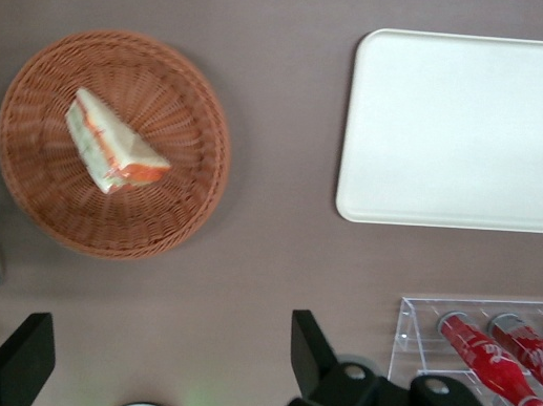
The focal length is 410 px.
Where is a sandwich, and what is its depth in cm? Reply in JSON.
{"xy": [110, 143], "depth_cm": 45.9}
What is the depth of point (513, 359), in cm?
54.0
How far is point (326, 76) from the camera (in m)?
0.545
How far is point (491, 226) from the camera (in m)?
0.603
